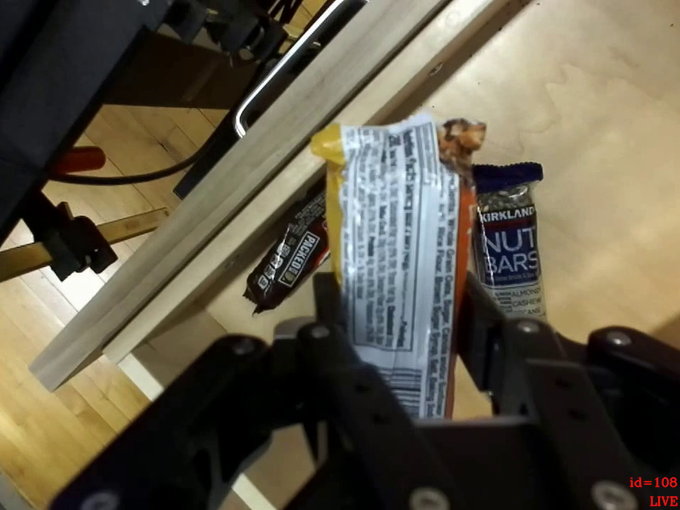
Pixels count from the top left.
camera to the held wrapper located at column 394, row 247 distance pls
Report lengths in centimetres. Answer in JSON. {"answer_cm": 14.6}
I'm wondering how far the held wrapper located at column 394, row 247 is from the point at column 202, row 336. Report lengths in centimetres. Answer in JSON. {"answer_cm": 24.0}
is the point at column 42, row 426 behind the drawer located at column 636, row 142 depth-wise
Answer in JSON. {"answer": true}
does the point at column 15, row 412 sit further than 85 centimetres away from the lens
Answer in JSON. {"answer": true}
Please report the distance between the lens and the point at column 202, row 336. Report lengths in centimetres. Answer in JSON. {"answer_cm": 35.1}
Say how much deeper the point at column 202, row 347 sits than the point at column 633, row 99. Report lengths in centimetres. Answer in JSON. {"answer_cm": 4.6}
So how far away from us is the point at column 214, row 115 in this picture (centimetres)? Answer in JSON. {"answer_cm": 105.8}
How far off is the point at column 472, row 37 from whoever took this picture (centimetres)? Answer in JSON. {"answer_cm": 30.1}
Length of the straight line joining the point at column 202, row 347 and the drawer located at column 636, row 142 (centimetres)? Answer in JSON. {"answer_cm": 28.9}
